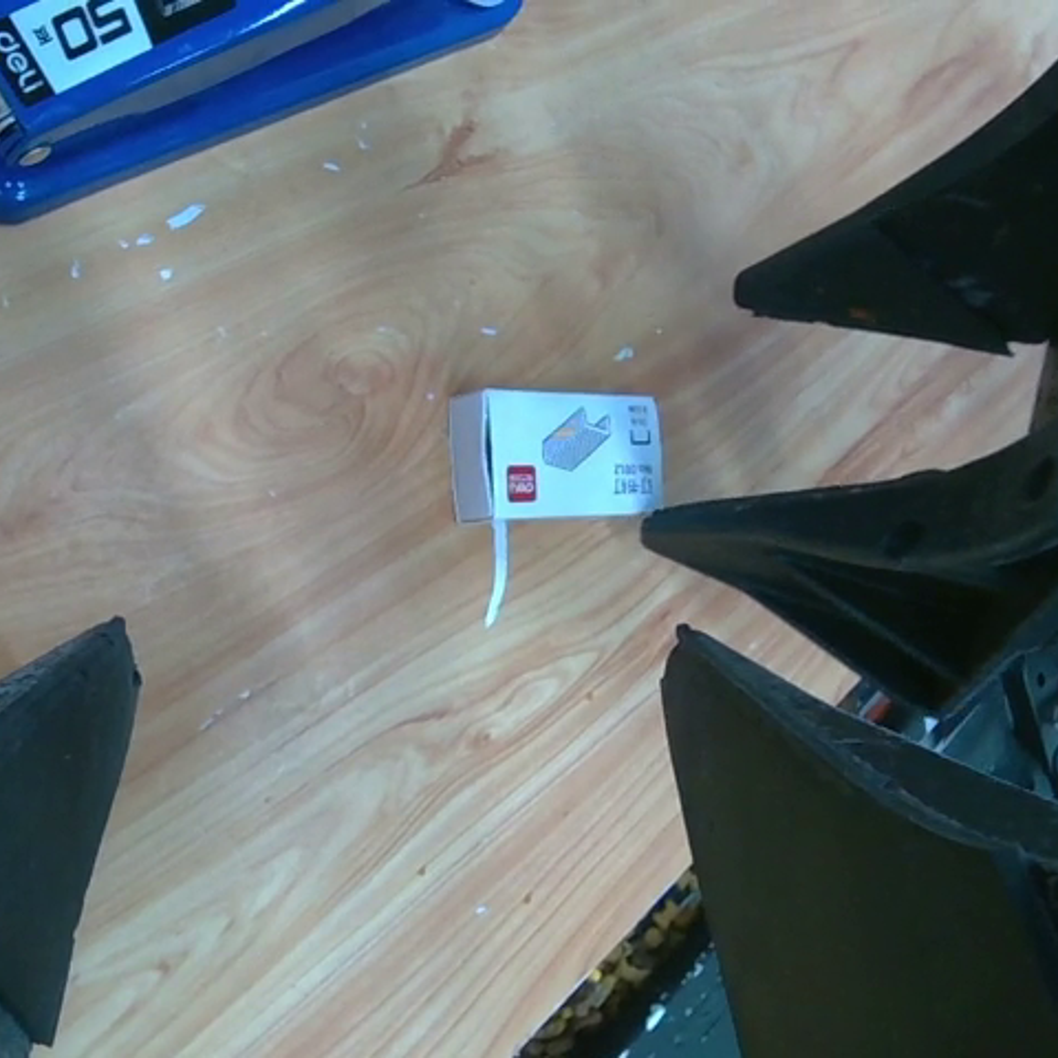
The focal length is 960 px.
- What's the small white box at (556, 452)'s width? No need to be exact. Reply in plain English.
- A grasp on the small white box at (556, 452) requires a jaw opening of about 29 mm.
- Please tell me the depth of the blue stapler at (69, 89) as seen from the camera. No need to be exact. Reply in plain English.
- From where the picture was taken, the blue stapler at (69, 89) is about 150 mm away.
- Estimate the true distance between the small white box at (556, 452) and the blue stapler at (69, 89). No need to be exact. Reply in plain English.
- The small white box at (556, 452) and the blue stapler at (69, 89) are 127 mm apart.
